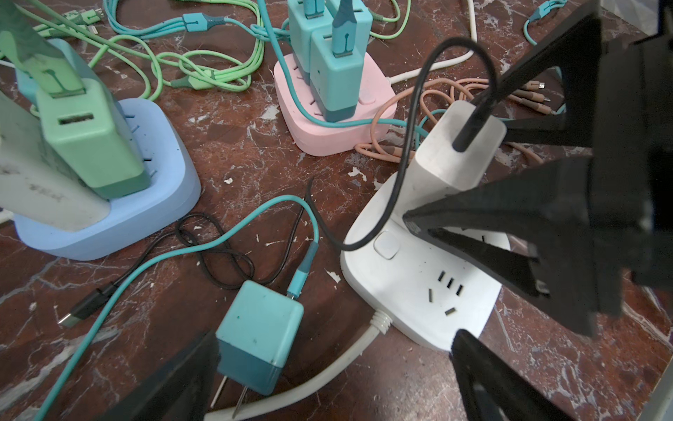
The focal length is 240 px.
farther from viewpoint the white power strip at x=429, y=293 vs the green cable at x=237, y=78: The green cable.
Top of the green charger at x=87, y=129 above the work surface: 0.083 m.
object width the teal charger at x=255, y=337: 0.041 m.
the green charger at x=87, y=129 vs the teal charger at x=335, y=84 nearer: The green charger.
